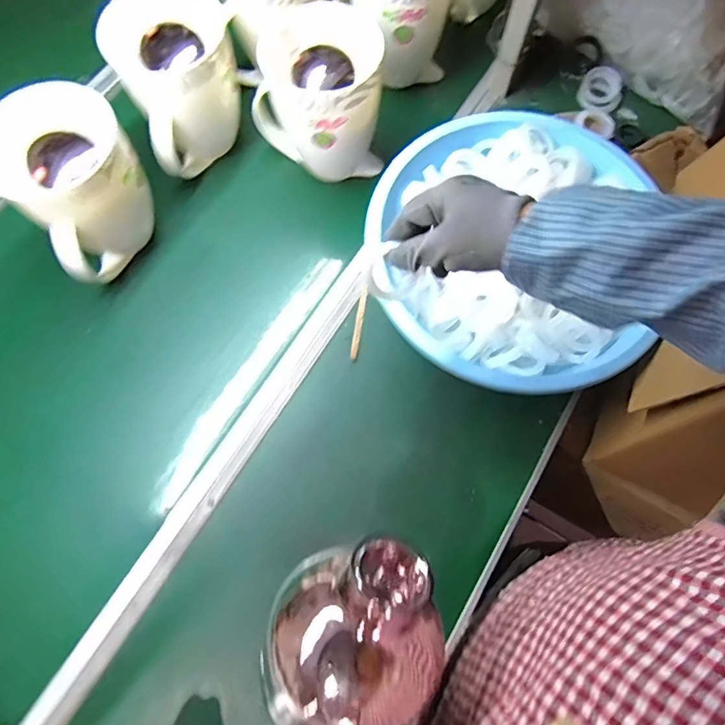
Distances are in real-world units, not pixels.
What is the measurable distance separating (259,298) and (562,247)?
2.167 ft

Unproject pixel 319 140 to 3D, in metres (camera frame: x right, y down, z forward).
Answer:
(-0.057, -0.296, 0.648)

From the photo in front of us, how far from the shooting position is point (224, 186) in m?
0.826

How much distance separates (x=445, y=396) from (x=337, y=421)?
0.496 ft

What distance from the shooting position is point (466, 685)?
0.366 m

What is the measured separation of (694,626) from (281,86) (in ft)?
2.240

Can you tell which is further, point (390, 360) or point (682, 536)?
point (390, 360)

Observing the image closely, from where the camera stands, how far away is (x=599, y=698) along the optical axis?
0.793 ft

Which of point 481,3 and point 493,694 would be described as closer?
point 493,694

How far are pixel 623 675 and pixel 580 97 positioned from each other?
87.4cm

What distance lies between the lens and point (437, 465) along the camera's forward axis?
63.3cm

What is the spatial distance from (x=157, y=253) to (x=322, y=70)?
38.3 centimetres

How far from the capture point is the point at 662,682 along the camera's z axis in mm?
224

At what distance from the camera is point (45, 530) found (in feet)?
2.195

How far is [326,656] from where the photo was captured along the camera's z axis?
0.989 feet

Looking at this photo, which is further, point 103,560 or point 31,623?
point 103,560

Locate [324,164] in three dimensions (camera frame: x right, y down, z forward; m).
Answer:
(-0.055, -0.289, 0.707)

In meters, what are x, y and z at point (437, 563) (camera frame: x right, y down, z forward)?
(0.095, 0.253, 0.599)

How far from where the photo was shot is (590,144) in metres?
0.627

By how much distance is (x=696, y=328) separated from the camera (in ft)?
1.073

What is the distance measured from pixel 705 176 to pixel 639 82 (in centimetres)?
29.1

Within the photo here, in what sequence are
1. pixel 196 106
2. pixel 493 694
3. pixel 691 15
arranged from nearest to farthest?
pixel 493 694 → pixel 196 106 → pixel 691 15

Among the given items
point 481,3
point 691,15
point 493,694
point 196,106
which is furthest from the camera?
point 481,3
